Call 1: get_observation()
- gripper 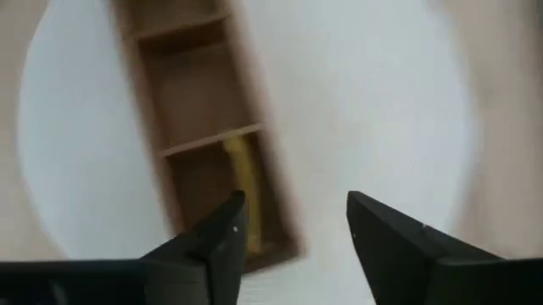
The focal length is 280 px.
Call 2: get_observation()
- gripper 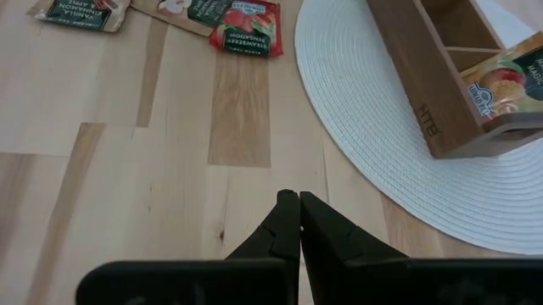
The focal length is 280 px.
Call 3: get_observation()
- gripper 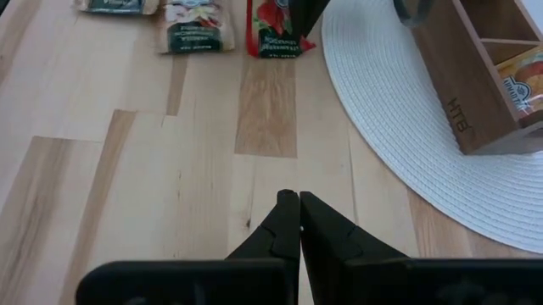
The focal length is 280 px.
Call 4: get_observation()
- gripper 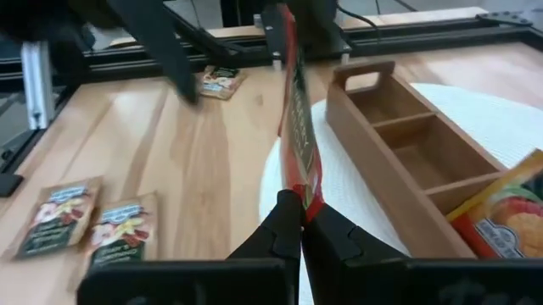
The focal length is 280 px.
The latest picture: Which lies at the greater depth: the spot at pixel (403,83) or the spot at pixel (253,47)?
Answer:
The spot at pixel (253,47) is farther.
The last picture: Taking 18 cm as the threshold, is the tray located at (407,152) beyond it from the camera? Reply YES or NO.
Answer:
YES
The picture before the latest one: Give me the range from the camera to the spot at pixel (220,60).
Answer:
The spot at pixel (220,60) sits about 22.9 cm away.
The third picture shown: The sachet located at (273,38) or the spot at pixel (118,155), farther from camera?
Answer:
The farther one is the sachet located at (273,38).
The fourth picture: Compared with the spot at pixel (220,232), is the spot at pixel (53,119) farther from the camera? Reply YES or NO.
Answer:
YES
